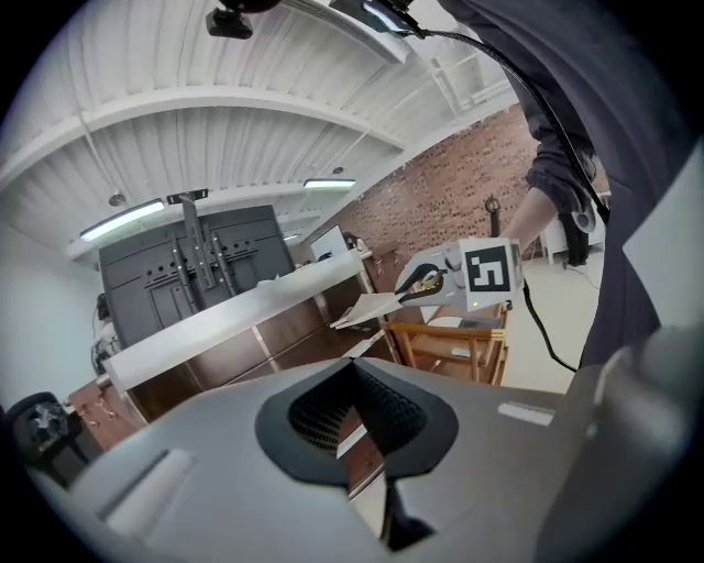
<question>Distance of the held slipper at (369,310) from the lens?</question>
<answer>33.2 centimetres</answer>
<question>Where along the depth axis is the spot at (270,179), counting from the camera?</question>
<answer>257.5 centimetres</answer>
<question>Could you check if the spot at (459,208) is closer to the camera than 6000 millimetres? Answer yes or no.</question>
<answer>yes</answer>
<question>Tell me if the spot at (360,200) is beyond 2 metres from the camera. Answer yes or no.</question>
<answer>yes</answer>
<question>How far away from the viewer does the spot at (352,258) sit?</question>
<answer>52.6 centimetres</answer>
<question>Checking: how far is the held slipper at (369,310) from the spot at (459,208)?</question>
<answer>326.6 centimetres</answer>
